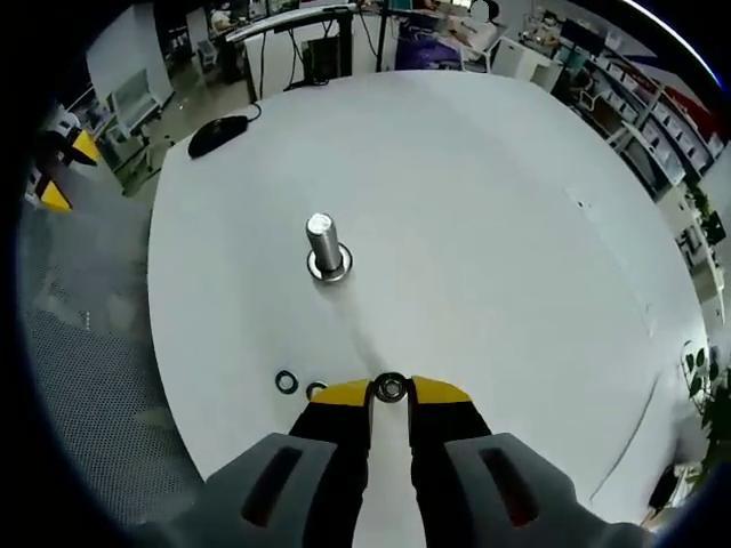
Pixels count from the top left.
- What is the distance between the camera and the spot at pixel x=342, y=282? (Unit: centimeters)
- 20.2 centimeters
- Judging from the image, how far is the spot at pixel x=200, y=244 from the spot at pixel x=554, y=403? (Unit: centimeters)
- 39.8 centimeters
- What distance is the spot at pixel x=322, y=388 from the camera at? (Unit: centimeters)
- 16.6 centimeters
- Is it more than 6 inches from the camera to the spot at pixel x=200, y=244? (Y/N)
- Y
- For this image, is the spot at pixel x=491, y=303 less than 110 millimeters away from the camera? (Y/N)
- N
